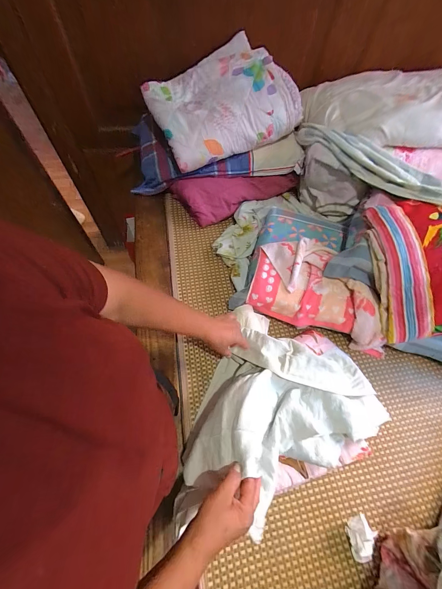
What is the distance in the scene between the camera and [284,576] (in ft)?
1.554

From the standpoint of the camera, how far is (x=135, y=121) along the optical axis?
0.958 m

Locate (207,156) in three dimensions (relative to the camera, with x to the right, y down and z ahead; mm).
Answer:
(-44, -451, 789)

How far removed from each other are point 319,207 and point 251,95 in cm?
42.5

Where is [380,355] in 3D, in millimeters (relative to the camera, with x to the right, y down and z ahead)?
(456, 175, 688)

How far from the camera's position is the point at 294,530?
0.506 metres

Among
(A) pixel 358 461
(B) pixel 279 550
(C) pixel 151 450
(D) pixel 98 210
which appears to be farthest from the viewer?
(D) pixel 98 210

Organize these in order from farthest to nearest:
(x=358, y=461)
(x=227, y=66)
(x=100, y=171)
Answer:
(x=100, y=171), (x=227, y=66), (x=358, y=461)

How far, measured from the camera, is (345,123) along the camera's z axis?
74.4cm

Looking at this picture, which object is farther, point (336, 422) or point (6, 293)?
point (336, 422)

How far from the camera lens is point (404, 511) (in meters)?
0.529

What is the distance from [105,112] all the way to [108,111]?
1.9 cm

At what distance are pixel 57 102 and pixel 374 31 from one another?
1.266 m

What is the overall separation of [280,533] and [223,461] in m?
0.262

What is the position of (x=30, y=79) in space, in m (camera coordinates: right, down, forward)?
(-0.693, -0.784, 0.879)

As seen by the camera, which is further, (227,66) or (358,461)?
(227,66)

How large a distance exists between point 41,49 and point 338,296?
1.257m

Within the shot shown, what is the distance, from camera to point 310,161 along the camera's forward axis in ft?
2.623

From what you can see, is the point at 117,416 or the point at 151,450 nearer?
the point at 117,416

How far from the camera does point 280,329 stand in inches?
28.21

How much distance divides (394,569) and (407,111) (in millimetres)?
1085

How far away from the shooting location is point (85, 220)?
1.632 m

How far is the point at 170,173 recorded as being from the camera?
0.867 metres
